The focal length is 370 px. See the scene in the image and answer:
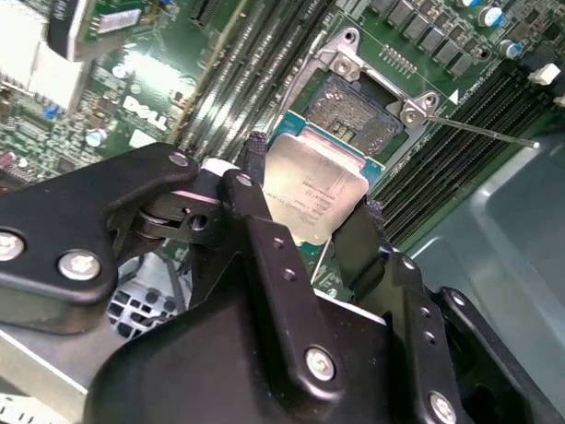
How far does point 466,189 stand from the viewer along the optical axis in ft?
0.739

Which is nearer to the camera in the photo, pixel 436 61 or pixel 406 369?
pixel 406 369

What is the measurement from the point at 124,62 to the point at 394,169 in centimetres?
16.4

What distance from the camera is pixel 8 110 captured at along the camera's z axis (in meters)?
0.213

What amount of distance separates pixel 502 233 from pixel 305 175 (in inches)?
4.95

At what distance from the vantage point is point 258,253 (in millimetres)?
79

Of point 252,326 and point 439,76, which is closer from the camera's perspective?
point 252,326

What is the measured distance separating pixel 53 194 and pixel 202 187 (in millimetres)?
41

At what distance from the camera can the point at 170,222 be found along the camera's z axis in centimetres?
10.2

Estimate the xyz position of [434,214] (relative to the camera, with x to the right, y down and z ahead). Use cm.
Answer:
(9.8, 0.1, 23.6)

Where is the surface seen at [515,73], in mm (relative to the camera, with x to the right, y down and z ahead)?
(116, -69, 182)

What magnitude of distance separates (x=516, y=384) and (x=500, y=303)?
0.335ft

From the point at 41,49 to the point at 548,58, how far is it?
9.93 inches

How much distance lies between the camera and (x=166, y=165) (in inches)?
3.88

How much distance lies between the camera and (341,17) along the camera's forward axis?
0.587 feet

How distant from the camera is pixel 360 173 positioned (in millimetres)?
146

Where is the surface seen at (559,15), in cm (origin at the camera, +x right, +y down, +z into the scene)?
(13.2, -9.4, 17.5)

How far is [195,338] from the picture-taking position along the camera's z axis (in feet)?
0.204

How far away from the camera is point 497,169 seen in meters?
0.219

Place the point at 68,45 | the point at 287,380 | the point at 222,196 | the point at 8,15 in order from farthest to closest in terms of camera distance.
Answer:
the point at 8,15
the point at 68,45
the point at 222,196
the point at 287,380

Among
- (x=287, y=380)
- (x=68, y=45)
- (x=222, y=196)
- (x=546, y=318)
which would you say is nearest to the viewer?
(x=287, y=380)

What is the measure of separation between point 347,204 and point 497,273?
0.322 feet

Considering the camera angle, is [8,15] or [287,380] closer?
[287,380]
